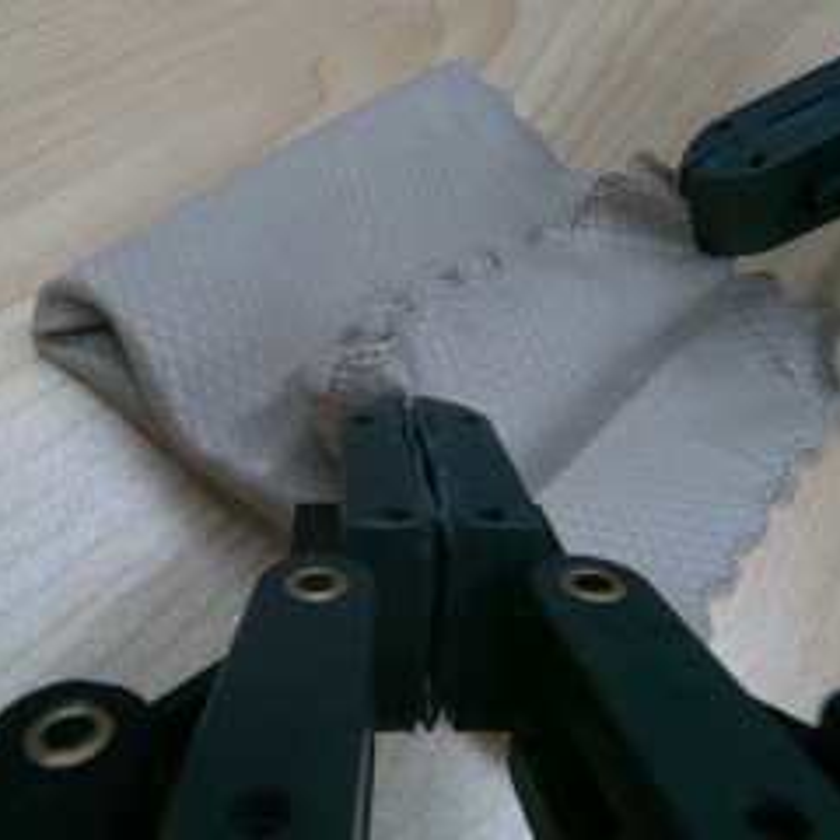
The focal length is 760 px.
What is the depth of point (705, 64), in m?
0.235
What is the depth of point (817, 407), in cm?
16.2
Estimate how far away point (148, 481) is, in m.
0.127
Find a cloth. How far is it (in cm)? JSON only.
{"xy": [407, 260], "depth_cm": 15.4}
